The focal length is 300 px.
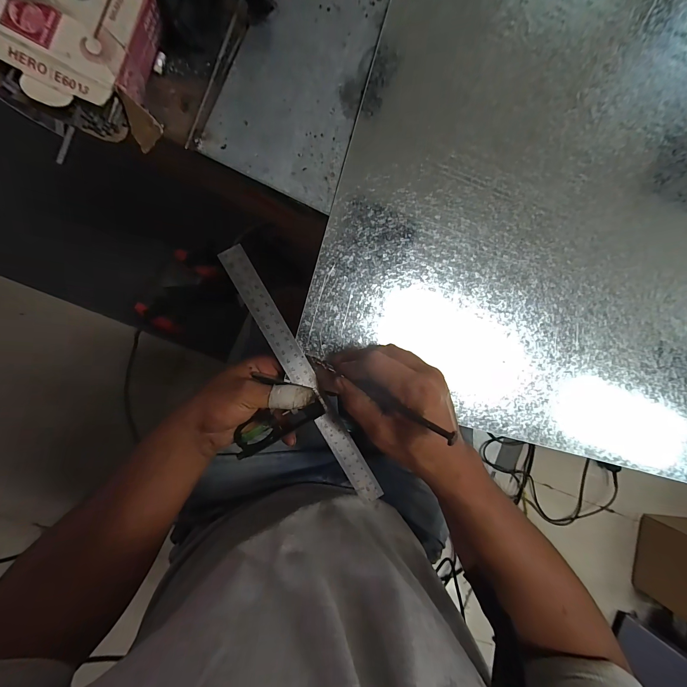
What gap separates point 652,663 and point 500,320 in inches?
69.37

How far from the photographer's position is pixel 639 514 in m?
1.19

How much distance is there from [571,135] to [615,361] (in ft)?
0.89

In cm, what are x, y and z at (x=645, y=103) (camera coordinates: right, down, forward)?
(36.8, -29.3, 36.8)

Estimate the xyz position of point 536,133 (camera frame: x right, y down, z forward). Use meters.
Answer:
(0.220, -0.239, 0.343)

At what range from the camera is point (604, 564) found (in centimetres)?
124.7

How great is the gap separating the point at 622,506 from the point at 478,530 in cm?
148.3

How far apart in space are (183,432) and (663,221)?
599 millimetres

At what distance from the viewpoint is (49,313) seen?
62.38 inches

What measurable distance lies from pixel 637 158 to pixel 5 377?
216.3 cm

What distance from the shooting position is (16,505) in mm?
969

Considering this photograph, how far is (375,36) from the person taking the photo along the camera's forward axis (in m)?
0.32

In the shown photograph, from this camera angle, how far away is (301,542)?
0.29m

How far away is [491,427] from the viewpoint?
34.6 cm

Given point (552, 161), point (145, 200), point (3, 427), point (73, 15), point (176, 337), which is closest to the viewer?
point (73, 15)

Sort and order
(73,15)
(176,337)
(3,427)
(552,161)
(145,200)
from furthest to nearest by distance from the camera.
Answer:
(3,427) → (176,337) → (145,200) → (552,161) → (73,15)

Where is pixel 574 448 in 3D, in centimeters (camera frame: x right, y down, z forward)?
(27.6, 12.6, 36.0)

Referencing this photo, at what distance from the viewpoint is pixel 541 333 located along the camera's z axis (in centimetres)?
35.1

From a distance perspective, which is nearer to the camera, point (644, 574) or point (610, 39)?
point (610, 39)

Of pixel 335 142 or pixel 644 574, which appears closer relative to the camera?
pixel 335 142

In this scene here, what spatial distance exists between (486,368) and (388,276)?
0.15m

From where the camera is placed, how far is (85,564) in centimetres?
24.6
